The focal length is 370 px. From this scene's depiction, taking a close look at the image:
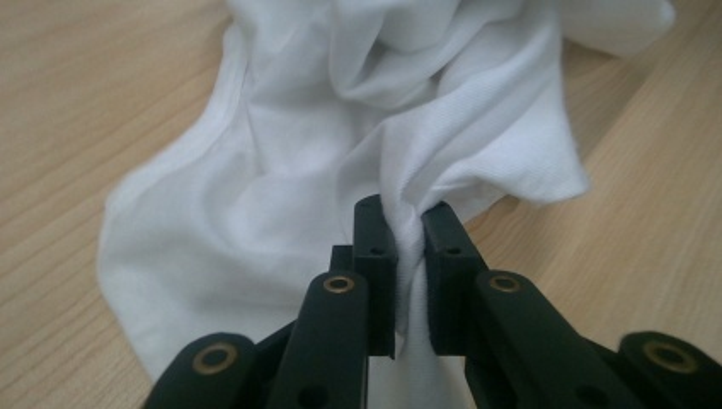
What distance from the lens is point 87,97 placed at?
16.4 cm

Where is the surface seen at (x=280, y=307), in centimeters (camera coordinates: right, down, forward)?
(-2.2, 2.9, 10.1)

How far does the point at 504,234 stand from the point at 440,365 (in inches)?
2.76

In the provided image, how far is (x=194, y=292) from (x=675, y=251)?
169 mm

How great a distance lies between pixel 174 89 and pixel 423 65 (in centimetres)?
11.3

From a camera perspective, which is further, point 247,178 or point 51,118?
point 51,118

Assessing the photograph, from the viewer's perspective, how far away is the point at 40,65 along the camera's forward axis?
0.566 feet

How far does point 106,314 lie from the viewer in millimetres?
113

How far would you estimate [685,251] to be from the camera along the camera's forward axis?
13.9 cm

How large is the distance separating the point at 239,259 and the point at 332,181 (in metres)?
0.042

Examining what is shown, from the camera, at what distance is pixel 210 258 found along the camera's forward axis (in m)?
0.105

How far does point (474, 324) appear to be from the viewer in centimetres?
7.3

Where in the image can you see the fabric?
(341, 154)

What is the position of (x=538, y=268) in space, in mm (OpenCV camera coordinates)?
(65, 24, 133)

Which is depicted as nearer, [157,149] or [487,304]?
[487,304]

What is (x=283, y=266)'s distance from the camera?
10.5 cm

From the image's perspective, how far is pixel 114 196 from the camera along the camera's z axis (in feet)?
0.423

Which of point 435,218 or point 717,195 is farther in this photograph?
point 717,195
